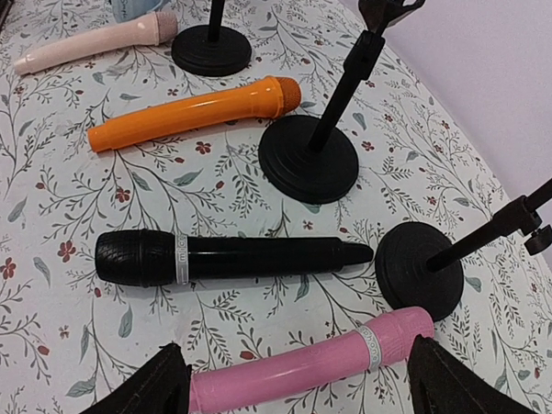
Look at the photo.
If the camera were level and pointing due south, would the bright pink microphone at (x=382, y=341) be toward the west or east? West
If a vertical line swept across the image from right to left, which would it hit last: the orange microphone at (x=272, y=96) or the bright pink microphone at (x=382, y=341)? The orange microphone
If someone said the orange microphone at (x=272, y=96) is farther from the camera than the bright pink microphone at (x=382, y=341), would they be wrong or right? Right
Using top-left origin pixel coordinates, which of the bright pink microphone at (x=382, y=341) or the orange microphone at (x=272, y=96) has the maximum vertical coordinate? The bright pink microphone
